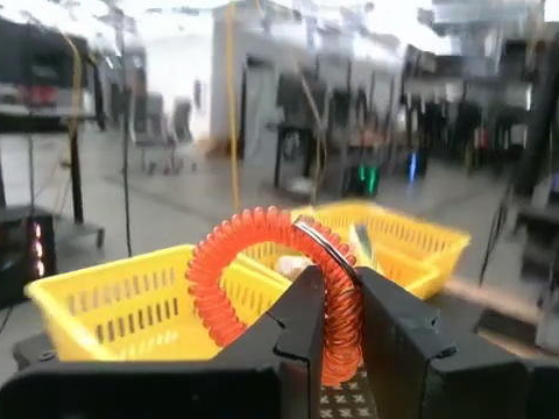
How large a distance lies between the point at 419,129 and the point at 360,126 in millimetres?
785

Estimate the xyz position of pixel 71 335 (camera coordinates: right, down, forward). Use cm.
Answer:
(-9.7, 5.9, 18.1)

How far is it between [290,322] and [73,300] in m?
0.205

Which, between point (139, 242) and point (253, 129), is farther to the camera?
point (253, 129)

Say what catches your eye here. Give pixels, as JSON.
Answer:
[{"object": "red-orange coil ring", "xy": [267, 262]}]

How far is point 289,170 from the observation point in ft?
17.127

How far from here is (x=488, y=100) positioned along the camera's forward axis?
4.496 metres

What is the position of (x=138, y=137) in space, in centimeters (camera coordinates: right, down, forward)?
(-192.0, -97.6, 527.9)

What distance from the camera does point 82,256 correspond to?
271.1 centimetres

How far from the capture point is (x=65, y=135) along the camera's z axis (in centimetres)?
267.1

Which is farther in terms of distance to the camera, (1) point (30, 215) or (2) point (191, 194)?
(2) point (191, 194)

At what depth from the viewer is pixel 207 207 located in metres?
4.073

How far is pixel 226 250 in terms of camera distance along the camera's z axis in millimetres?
113

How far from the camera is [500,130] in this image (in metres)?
4.497

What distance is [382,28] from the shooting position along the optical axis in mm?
4809

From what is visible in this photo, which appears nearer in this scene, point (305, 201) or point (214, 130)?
point (305, 201)

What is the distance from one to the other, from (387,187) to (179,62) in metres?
3.372

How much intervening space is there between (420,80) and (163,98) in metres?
3.466
